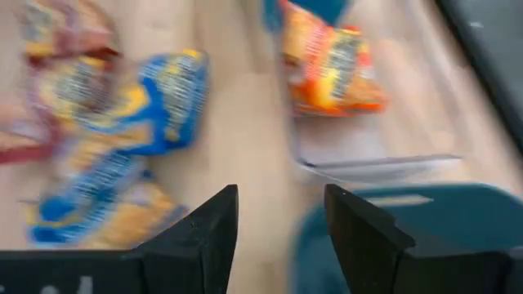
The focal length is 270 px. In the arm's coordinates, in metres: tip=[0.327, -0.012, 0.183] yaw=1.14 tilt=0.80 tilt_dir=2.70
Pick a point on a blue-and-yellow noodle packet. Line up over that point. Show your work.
Blue-and-yellow noodle packet: at (149, 115)
Where the gripper would land: (268, 243)
Offset right in the image ≈ -0.126 m
Offset up in the image ≈ 0.119 m
Image right, in the arm's axes = (cos(yaw), sin(yaw)) = (cos(1.14), sin(1.14)) = (0.418, 0.909)
Image up, in the arm's axes = (-sin(yaw), cos(yaw)) = (-0.909, 0.418)
Move = offset right × image right + offset up × image up = -0.126 × (0.418, 0.909) + 0.119 × (-0.909, 0.418) = (-0.161, -0.065) m
Target = tip + move = (0.327, -0.012) + (-0.161, -0.065) = (0.166, -0.077) m
Length of the move = √((-0.161)² + (-0.065)²) = 0.174 m
Lined up already (within 0.02 m)? 0.174 ≥ 0.02, so no
